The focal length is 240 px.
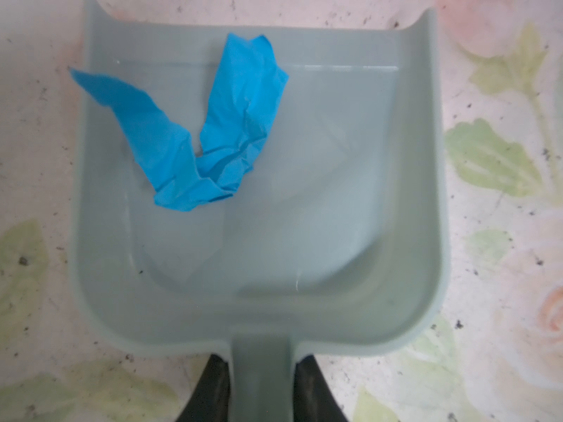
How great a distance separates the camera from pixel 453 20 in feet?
0.364

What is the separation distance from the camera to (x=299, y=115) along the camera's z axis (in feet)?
0.328

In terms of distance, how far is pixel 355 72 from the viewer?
104 millimetres

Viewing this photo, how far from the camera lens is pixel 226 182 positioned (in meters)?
0.087

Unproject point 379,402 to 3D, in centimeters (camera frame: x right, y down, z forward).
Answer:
(4.2, 7.9, 11.1)

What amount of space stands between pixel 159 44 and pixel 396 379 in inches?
6.61

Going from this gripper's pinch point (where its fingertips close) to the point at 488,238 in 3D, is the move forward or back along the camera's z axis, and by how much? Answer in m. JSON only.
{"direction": "forward", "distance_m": 0.022}

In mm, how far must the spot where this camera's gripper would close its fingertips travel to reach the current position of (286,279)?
25

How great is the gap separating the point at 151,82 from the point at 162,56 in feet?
0.036

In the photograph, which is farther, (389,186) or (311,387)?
(389,186)

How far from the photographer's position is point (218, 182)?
0.086 meters

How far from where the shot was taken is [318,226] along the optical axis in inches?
4.00

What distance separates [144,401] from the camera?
0.312 feet

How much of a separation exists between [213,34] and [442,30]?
101mm

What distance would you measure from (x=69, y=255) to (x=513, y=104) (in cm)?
19.8

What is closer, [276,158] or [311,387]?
[311,387]

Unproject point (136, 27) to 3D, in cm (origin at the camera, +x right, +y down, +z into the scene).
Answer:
(-5.9, -7.0, 8.9)

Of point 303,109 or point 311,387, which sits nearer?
point 311,387

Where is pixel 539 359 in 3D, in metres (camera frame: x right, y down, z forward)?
(0.119, 0.064, 0.123)

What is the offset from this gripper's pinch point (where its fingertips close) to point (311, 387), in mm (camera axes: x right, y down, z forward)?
(16, -6, -33)

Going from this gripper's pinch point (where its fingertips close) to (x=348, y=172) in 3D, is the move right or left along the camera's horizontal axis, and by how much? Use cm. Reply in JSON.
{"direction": "right", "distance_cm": 3.7}

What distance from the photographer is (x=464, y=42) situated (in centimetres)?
11.2

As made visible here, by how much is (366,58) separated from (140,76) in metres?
0.095

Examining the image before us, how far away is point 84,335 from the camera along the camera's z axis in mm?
90

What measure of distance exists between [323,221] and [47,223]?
11.1 cm
